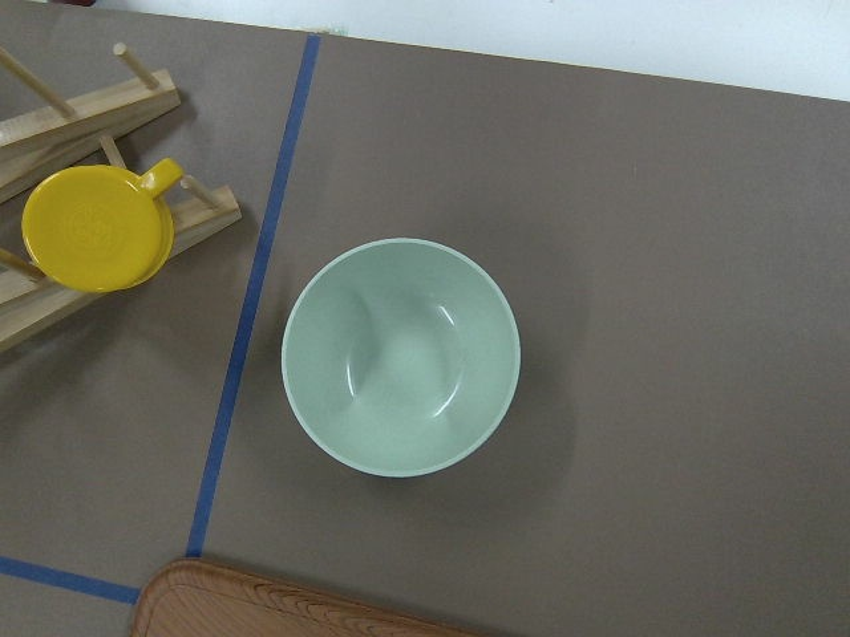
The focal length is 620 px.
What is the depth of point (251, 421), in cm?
40.0
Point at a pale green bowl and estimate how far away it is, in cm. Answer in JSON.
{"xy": [403, 337], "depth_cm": 39.4}
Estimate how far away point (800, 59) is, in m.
0.473
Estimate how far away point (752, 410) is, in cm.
38.0
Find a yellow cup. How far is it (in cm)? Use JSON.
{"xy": [96, 224], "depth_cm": 32.4}
